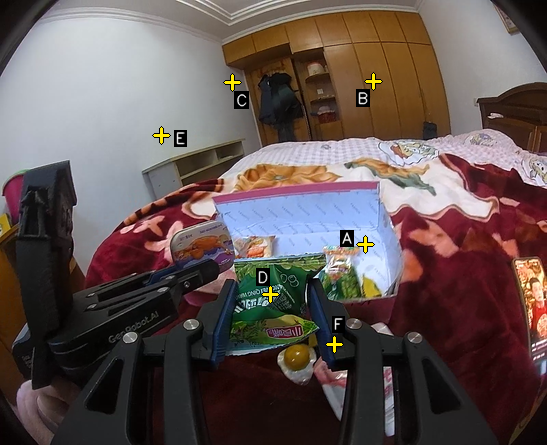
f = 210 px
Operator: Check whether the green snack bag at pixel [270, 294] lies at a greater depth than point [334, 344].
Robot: yep
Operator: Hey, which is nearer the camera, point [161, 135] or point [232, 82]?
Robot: point [161, 135]
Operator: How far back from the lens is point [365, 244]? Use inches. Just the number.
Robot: 11.4
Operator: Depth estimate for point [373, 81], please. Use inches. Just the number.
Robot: 78.4
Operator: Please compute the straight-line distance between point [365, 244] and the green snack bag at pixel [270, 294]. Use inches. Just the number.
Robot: 9.0
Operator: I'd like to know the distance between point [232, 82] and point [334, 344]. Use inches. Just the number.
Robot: 137.8
